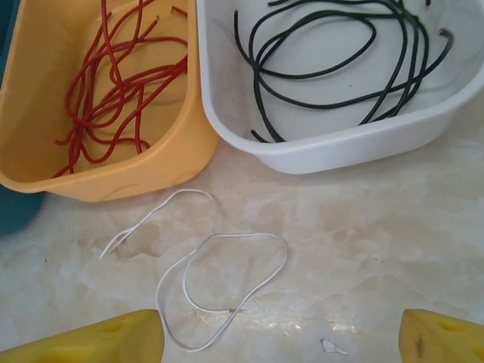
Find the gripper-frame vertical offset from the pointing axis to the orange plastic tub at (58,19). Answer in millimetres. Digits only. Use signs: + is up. 84
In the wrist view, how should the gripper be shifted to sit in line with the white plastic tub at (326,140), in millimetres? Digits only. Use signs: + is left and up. (-24, 23)
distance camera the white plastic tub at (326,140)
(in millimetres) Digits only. 173
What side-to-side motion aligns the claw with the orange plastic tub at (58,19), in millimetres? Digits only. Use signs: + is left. 206
